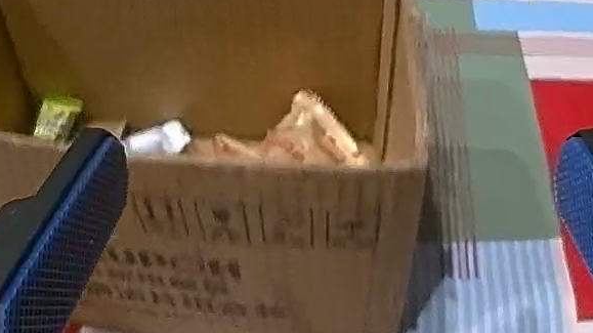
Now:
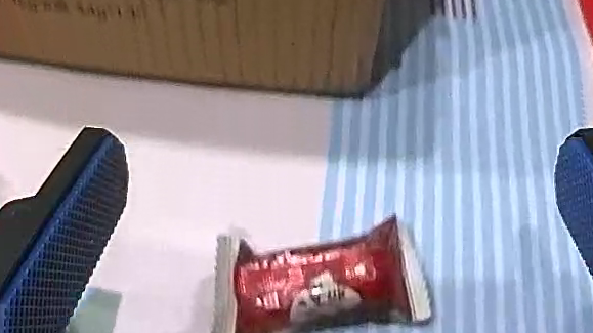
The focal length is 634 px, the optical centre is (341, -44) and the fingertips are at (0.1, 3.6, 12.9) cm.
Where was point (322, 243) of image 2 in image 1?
out of view
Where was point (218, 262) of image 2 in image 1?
out of view
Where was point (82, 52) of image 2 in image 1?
[168, 332]
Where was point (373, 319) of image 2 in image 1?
out of view
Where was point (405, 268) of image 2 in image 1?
out of view
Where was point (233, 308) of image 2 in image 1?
out of view
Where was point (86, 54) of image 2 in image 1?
out of view
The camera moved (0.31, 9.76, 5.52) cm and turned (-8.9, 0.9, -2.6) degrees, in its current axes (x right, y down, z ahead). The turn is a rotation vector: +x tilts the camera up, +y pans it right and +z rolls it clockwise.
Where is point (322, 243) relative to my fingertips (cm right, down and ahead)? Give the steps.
Same point in image 1: out of view, so can't triangulate
Estimated depth: about 17.8 cm
Right of the camera: about -0.6 cm
Down from the camera: about 8.7 cm
From the fingertips = (right, down, depth) - fingertips = (-0.6, 8.7, 17.8) - (0.1, 3.6, 12.9) = (-0.7, 5.1, 4.9) cm
Between the fingers? no
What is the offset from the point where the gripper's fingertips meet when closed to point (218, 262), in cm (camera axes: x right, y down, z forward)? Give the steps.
Same point in image 1: out of view, so can't triangulate
Estimated depth: about 17.5 cm
Right of the camera: about -3.8 cm
Down from the camera: about 9.3 cm
From the fingertips = (right, down, depth) - fingertips = (-3.8, 9.3, 17.5) - (0.1, 3.6, 12.9) = (-3.9, 5.7, 4.6) cm
Between the fingers? no
